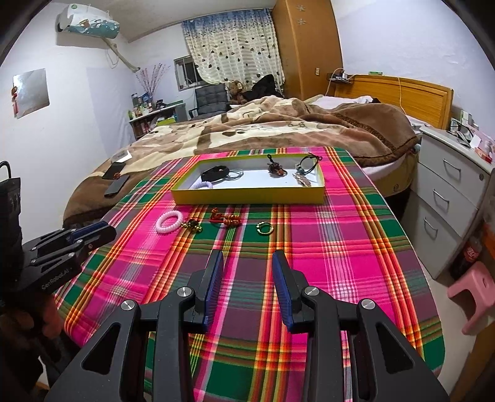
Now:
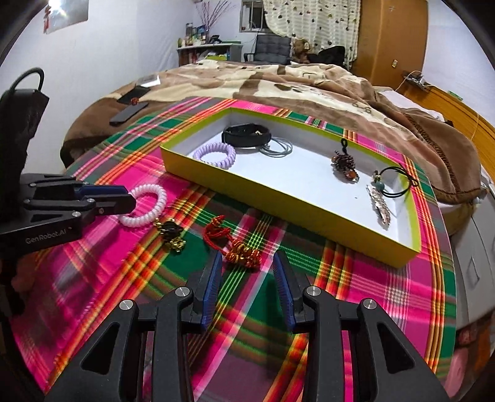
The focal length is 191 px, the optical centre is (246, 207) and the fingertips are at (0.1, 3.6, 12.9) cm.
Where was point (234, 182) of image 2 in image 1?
[217, 194]
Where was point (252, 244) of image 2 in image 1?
[235, 216]
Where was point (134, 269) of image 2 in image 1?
[176, 250]
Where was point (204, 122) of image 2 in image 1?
[186, 174]
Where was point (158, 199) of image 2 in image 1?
[178, 216]
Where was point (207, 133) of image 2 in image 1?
[191, 180]
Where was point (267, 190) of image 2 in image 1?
[236, 191]
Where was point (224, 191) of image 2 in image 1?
[212, 202]
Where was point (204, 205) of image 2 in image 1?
[205, 211]
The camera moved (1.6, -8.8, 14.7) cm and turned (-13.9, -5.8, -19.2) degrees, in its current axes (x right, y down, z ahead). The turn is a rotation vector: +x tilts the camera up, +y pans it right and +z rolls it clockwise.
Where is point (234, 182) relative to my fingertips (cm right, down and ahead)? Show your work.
Match in image 1: (217, 194)
Lens distortion: small
With the camera's turn undone = (217, 194) rotated by (13.9, 5.8, 19.2) degrees = (249, 141)
Disparity in y = 141 − 182 = -41 px
Pixels from centre = 141 − 207 = -66 px
Depth = (focal length × move down − pixels from centre × move ahead) / disparity = (191 × (-8.8) − (-66) × 14.7) / (-41) = (-1680.8 − (-970.2)) / (-41) = -710.6 / (-41) = 17.3 cm
Right of the camera = (x − centre x) × depth / focal length = (234 − 246) × 17.3 / 191 = -1.1 cm
Down from the camera = (y − centre y) × depth / focal length = (182 − 207) × 17.3 / 191 = -2.3 cm
From the fingertips = (right, down, depth) − fingertips = (-1.1, -2.3, 17.3) − (0.1, 3.6, 12.9) = (-1.2, -5.9, 4.4) cm
If I closed now, would that point be between the fingertips? no
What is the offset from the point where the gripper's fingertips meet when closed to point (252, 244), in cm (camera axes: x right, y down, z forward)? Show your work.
Match in image 1: (235, 216)
Lens distortion: small
With the camera's turn undone = (235, 216) rotated by (13.9, 5.8, 19.2) degrees = (260, 169)
Disparity in y = 169 − 244 = -75 px
Pixels from centre = 169 − 207 = -38 px
Depth = (focal length × move down − pixels from centre × move ahead) / disparity = (191 × (-8.8) − (-38) × 14.7) / (-75) = (-1680.8 − (-558.6)) / (-75) = -1122.2 / (-75) = 15.0 cm
Right of the camera = (x − centre x) × depth / focal length = (252 − 246) × 15.0 / 191 = 0.5 cm
Down from the camera = (y − centre y) × depth / focal length = (244 − 207) × 15.0 / 191 = 2.9 cm
From the fingertips = (right, down, depth) − fingertips = (0.5, 2.9, 15.0) − (0.1, 3.6, 12.9) = (0.4, -0.7, 2.1) cm
If I closed now, would that point be between the fingertips? no
